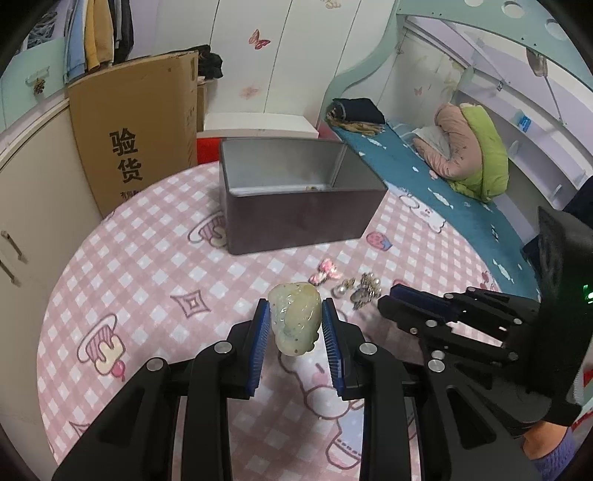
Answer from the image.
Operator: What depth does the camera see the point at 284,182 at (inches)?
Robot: ~10.6 in
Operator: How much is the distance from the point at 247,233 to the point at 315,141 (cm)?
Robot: ~13.2 cm
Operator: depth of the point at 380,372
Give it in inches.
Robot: ~2.6 in
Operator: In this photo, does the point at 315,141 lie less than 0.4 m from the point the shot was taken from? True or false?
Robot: True
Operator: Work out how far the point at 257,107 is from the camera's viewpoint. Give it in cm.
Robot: ~125.6 cm
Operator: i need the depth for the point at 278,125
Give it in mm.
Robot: ~1167 mm
